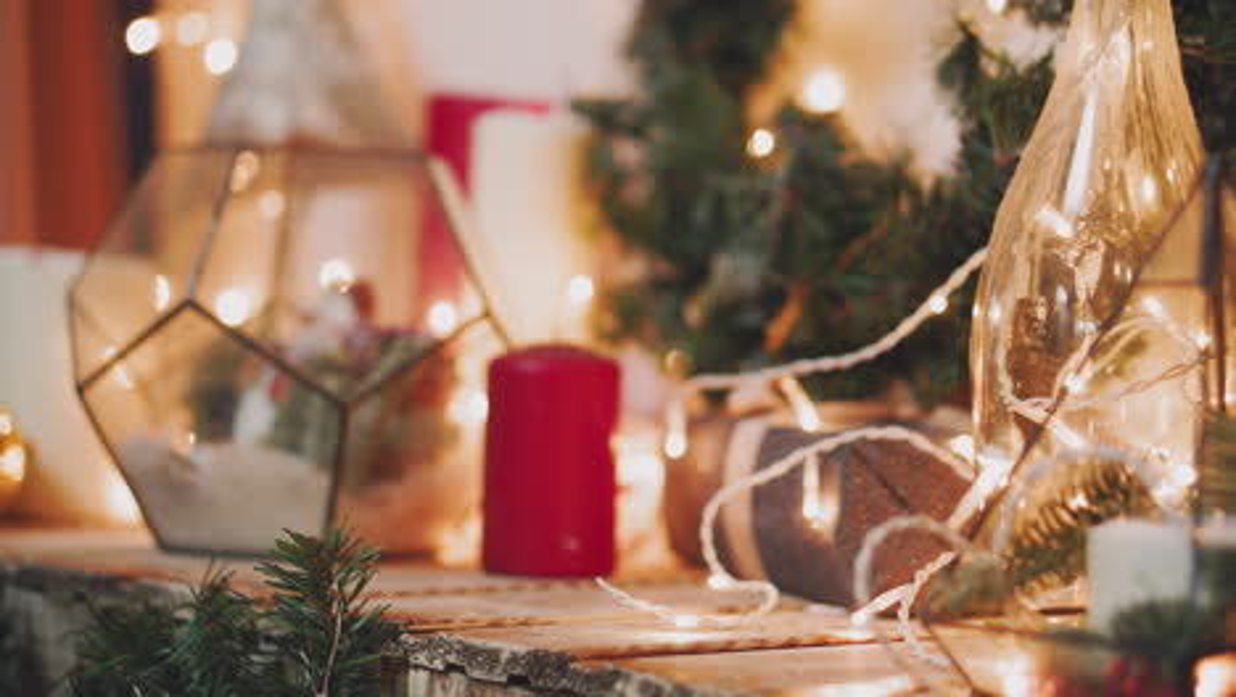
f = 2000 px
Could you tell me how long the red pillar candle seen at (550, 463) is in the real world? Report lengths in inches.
4.0 in

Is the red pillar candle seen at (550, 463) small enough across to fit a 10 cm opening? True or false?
True

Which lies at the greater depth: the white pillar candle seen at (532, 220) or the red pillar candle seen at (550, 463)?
The white pillar candle

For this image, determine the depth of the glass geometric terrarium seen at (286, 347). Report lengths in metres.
0.922 m

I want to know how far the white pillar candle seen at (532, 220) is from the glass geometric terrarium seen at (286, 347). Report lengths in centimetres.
25.2 cm

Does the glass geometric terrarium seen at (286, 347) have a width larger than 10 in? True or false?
False

